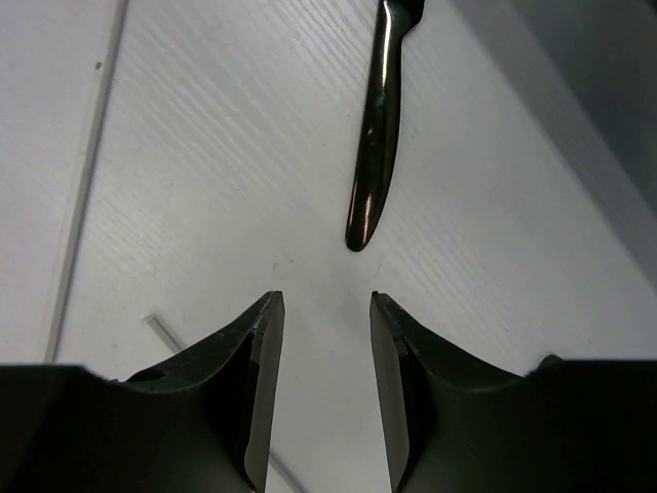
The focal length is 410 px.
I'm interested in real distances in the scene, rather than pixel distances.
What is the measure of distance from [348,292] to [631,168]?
0.488 ft

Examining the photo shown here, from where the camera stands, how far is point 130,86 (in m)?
0.17

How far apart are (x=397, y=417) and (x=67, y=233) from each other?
176 millimetres

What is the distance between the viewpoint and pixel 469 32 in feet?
0.58

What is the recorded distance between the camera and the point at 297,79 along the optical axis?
0.581ft

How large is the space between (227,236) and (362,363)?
0.10 metres

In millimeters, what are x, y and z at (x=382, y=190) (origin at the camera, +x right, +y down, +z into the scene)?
(27, -25, 187)

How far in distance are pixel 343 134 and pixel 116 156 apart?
0.338 feet

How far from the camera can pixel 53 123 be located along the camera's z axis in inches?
6.98

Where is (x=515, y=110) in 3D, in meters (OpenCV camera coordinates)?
(0.088, -0.062, 0.184)

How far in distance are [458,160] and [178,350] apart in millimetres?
166

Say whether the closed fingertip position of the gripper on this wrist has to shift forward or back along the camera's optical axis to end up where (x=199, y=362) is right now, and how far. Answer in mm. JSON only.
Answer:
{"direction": "back", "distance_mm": 67}

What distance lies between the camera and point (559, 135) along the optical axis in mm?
187

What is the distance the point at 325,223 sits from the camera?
0.19 meters

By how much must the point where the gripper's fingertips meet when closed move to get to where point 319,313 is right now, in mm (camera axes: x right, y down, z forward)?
(-3, 14, 54)

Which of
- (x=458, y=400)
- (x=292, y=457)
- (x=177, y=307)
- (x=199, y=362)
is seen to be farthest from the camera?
(x=292, y=457)

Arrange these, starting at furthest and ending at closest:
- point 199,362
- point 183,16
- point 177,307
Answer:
point 177,307 > point 183,16 > point 199,362

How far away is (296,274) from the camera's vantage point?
19.8 cm

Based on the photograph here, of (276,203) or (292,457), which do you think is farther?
(292,457)

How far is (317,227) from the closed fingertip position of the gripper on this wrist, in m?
0.05

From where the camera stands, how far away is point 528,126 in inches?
7.31

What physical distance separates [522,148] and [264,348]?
0.15 metres

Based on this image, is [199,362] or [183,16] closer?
[199,362]

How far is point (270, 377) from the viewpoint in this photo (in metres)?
0.12

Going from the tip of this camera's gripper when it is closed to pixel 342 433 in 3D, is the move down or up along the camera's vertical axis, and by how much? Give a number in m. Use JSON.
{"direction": "down", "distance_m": 0.082}

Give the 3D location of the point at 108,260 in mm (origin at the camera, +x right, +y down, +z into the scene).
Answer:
(-104, 7, 193)
